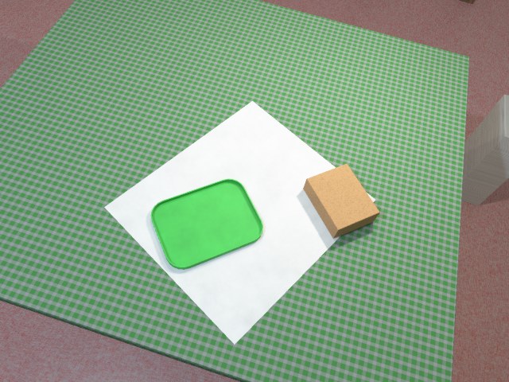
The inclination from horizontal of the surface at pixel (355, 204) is 0°.
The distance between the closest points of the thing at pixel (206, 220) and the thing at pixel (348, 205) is 117 mm.
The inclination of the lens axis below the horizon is 59°.
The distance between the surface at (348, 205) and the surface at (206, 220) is 284 mm.
